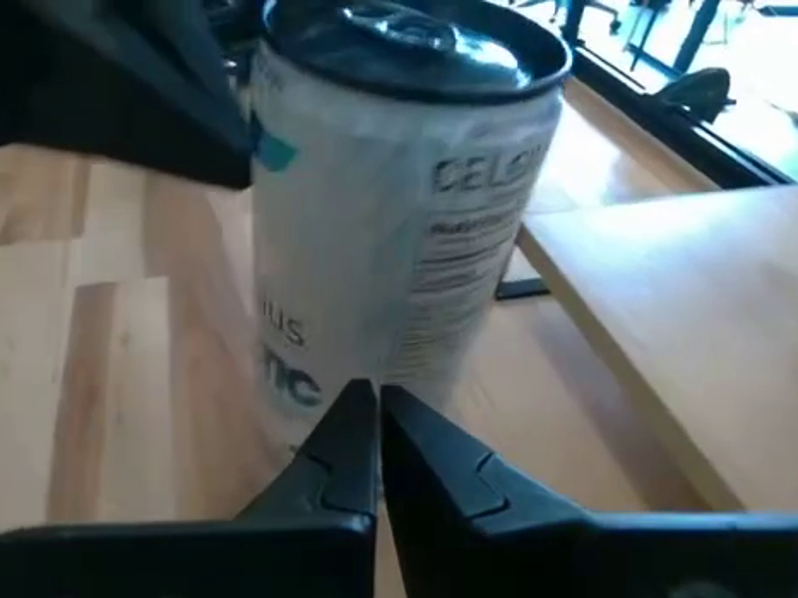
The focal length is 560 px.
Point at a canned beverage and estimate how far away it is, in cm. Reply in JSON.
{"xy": [406, 96], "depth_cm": 9.6}
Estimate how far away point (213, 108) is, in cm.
12.5
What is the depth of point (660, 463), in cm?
21.8
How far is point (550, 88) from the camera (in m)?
0.10
